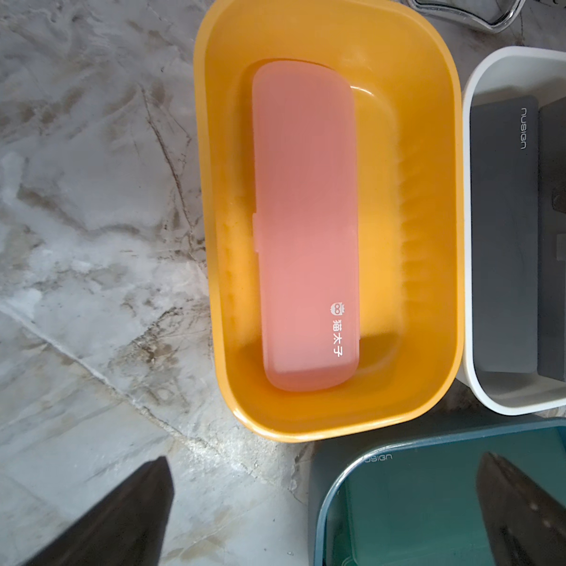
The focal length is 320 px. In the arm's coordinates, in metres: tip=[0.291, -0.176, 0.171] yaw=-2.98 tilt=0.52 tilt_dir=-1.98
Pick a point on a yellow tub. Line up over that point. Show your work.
Yellow tub: at (210, 196)
Going straight down, the gripper lands at: (268, 363)
Error right in the image ≈ -0.035 m
Error up in the image ≈ 0.096 m
Image right, in the arm's axes = (cos(yaw), sin(yaw)) = (cos(-2.98), sin(-2.98)) = (-0.987, -0.161)
Image up, in the arm's axes = (-sin(yaw), cos(yaw)) = (0.161, -0.987)
Move = error right × image right + error up × image up = -0.035 × (-0.987, -0.161) + 0.096 × (0.161, -0.987) = (0.050, -0.089) m
Goal = tip + move = (0.291, -0.176) + (0.050, -0.089) = (0.341, -0.265) m
Distance to move = √(0.050² + (-0.089)²) = 0.102 m
Lined up before the move (within 0.02 m)? 0.102 ≥ 0.02, so no
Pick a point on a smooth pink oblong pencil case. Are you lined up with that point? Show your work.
Smooth pink oblong pencil case: at (303, 230)
Going straight down, the gripper lands at: (268, 363)
Error right in the image ≈ 0.025 m
Error up in the image ≈ 0.087 m
Image right, in the arm's axes = (cos(yaw), sin(yaw)) = (cos(-2.98), sin(-2.98)) = (-0.987, -0.161)
Image up, in the arm's axes = (-sin(yaw), cos(yaw)) = (0.161, -0.987)
Move = error right × image right + error up × image up = 0.025 × (-0.987, -0.161) + 0.087 × (0.161, -0.987) = (-0.011, -0.090) m
Goal = tip + move = (0.291, -0.176) + (-0.011, -0.090) = (0.280, -0.266) m
Distance to move = √((-0.011)² + (-0.090)²) = 0.091 m
Lined up (within 0.02 m)? 0.091 ≥ 0.02, so no
